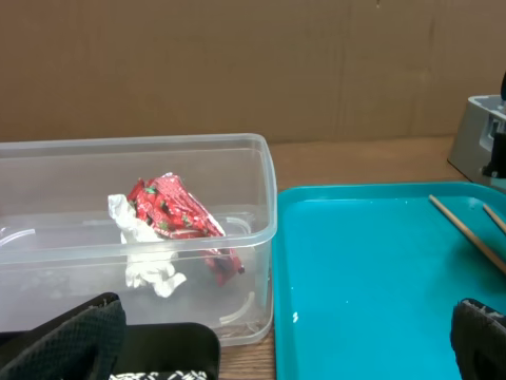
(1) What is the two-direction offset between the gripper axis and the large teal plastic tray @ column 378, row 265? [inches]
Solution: 3.5 inches right / 5.7 inches down
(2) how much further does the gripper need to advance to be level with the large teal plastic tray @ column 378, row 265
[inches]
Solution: 8.1 inches
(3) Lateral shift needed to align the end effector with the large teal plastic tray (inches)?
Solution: 3.5 inches right
